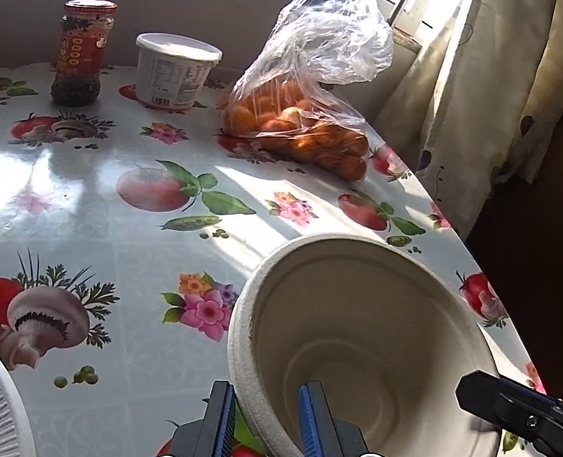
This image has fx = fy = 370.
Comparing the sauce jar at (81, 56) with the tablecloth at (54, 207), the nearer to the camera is the tablecloth.
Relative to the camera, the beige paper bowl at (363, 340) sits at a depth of 18 centimeters.
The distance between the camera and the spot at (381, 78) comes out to 80 centimeters.
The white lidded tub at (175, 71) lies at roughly 44 centimeters from the camera.
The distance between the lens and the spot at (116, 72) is 53 centimeters.
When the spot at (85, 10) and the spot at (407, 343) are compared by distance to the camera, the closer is the spot at (407, 343).
